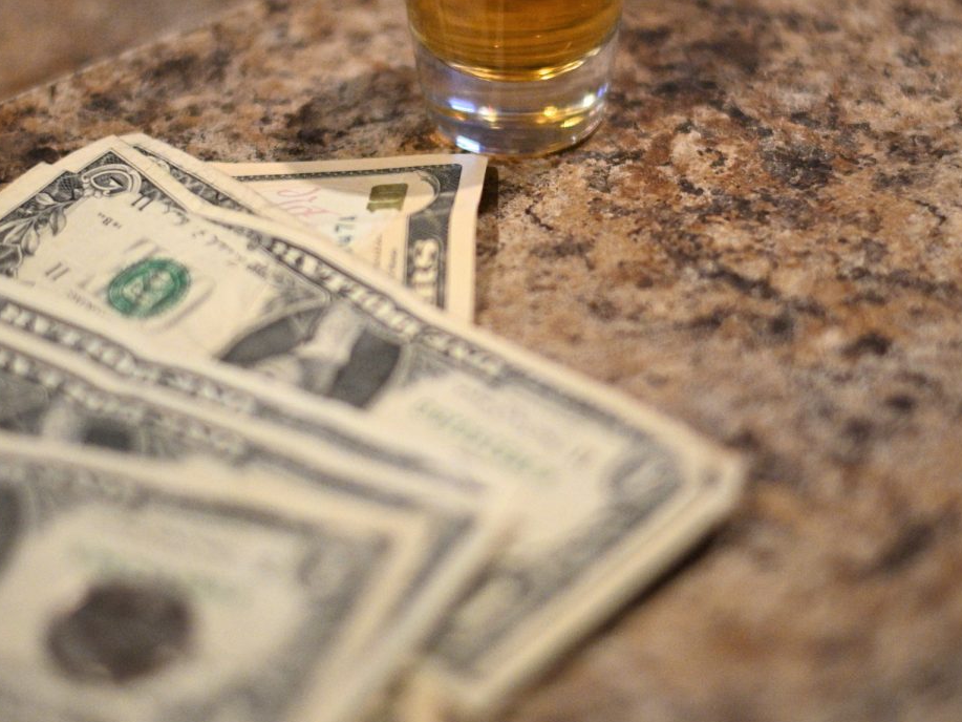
Query: Roughly how long would you say the glass base is?
Result: About 1.3 in
Query: Find the depth of the glass base.
Result: About 18.1 in
Query: How far is the one dollar bill located at (385, 372) from me, looking through this camera?
Result: About 16.5 in
